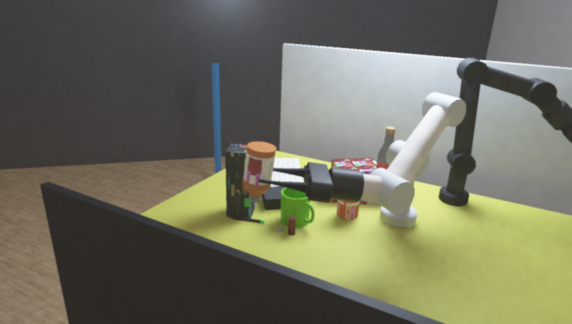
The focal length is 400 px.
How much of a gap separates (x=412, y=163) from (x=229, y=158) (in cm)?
48.9

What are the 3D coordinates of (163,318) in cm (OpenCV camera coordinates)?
(-25.7, 32.9, 84.0)

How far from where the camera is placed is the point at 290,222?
109.6 centimetres

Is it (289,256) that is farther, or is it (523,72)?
(523,72)

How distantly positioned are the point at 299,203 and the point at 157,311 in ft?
1.513

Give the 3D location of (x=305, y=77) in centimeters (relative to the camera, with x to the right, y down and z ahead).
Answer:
(8.5, -37.2, 176.0)

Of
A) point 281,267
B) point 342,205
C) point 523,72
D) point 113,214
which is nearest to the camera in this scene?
point 281,267

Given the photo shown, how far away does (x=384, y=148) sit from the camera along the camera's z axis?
132.5 cm

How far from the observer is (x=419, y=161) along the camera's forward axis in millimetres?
990

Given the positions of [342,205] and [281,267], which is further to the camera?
[342,205]

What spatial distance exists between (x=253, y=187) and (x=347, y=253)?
12.82 inches

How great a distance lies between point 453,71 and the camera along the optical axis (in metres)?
1.470

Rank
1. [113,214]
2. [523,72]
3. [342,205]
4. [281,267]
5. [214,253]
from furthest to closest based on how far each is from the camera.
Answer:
[523,72] → [342,205] → [113,214] → [214,253] → [281,267]

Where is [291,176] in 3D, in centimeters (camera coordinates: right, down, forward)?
(1.8, 5.3, 145.0)

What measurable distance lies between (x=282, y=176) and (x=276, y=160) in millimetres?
161

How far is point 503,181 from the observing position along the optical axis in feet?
4.938

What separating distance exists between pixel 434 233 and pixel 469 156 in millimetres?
287

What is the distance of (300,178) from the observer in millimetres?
1444

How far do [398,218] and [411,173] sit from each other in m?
0.239

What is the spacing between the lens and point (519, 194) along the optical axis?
149.3 centimetres

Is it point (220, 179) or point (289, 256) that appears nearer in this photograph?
point (289, 256)

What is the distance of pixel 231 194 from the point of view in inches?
45.84

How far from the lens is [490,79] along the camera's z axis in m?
1.174
